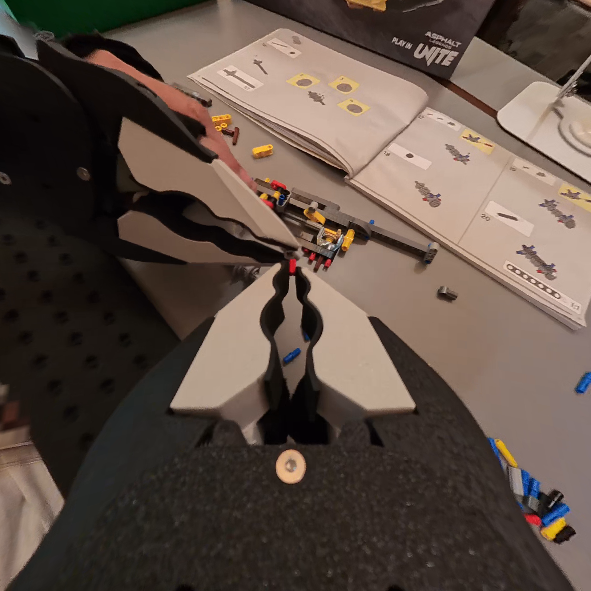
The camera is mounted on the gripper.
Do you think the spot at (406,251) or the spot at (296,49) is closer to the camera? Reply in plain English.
The spot at (406,251) is nearer.
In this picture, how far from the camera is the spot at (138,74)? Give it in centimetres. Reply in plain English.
14 centimeters, roughly.
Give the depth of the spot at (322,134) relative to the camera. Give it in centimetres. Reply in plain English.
28 centimeters or so.
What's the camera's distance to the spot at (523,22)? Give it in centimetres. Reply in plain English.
It's roughly 201 centimeters from the lens.
